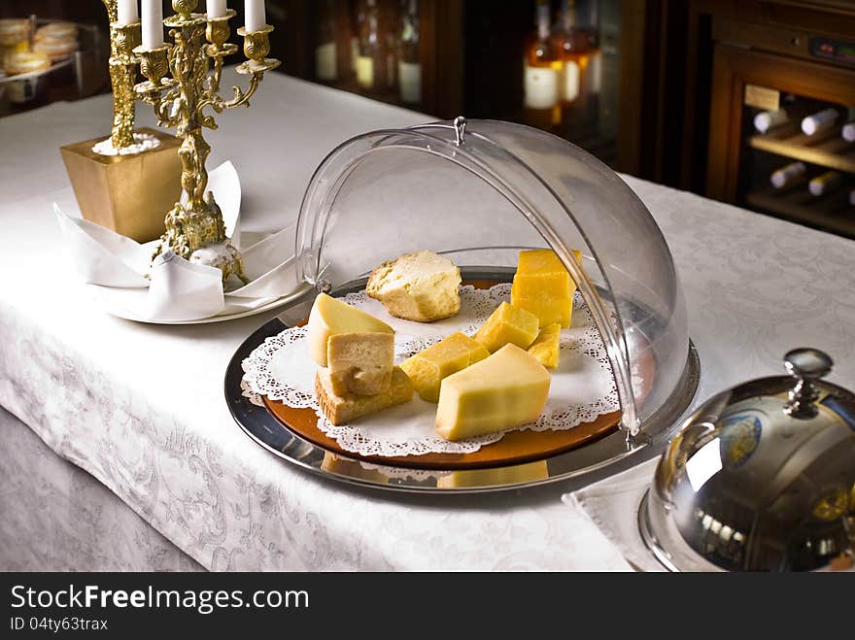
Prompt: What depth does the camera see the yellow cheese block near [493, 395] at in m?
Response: 1.5 m

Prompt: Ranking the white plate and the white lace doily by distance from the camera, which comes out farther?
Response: The white plate

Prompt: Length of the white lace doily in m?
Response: 0.4 m

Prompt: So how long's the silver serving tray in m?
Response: 0.4 m

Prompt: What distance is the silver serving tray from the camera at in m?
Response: 1.5 m

